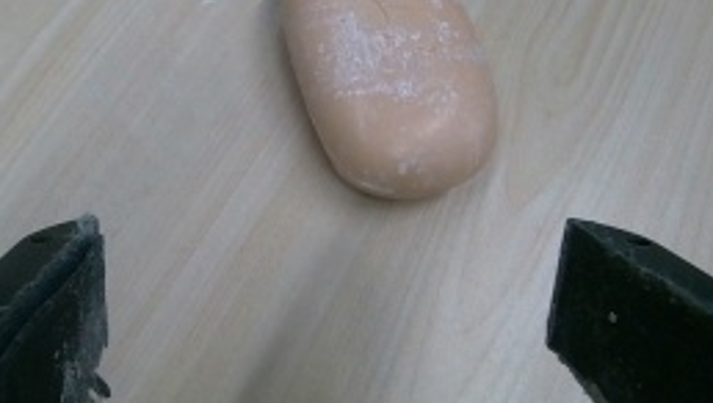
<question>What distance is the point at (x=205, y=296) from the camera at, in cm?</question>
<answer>Around 16.4 cm.</answer>
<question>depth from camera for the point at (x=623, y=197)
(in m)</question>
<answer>It's about 0.204 m away.</answer>
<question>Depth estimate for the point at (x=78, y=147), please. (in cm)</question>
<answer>It's about 17.3 cm away.</answer>
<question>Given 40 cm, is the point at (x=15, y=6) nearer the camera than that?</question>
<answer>yes</answer>
